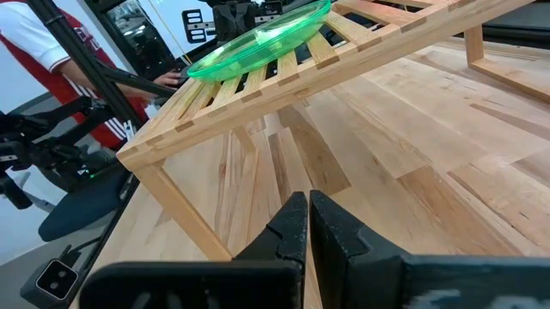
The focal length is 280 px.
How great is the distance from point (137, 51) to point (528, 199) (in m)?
4.008

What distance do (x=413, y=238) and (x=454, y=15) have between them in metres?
0.172

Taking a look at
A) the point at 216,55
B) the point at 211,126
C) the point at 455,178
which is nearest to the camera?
the point at 211,126

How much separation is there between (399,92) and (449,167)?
211 mm

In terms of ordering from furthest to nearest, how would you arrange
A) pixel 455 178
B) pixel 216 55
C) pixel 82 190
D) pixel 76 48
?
pixel 82 190 > pixel 76 48 > pixel 216 55 > pixel 455 178

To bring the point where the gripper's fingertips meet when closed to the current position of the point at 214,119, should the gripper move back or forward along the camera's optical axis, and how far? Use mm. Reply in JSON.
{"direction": "forward", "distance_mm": 89}

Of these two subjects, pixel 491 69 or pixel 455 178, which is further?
pixel 491 69

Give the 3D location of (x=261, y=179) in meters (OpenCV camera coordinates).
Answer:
(-0.029, 0.037, 0.422)

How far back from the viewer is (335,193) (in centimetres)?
32.7

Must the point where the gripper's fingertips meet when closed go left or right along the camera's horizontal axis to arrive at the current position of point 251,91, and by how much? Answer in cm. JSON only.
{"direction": "left", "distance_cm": 3.1}

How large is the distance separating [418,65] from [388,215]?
0.360m

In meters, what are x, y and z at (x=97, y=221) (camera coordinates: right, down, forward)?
(-1.066, 0.388, 1.607)

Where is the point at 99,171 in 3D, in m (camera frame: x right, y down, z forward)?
(-0.529, 0.047, 0.807)

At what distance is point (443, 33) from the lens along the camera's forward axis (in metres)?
0.167

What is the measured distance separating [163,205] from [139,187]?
1.395 feet

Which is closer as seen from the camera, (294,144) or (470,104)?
(470,104)

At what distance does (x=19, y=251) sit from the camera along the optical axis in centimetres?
273.3

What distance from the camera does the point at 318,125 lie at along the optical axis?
1.592 feet

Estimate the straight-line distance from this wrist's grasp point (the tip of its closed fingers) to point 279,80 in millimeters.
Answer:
101

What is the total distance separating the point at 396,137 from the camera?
363mm

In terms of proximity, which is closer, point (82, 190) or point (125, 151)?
point (125, 151)

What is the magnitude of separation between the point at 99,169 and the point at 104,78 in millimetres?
290

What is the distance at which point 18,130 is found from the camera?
67.8 centimetres

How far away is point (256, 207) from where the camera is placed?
37.0cm

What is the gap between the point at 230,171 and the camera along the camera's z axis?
0.485m

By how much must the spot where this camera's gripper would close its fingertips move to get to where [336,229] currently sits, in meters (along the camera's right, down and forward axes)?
(0.004, 0.001, -0.037)

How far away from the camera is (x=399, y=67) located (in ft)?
1.771
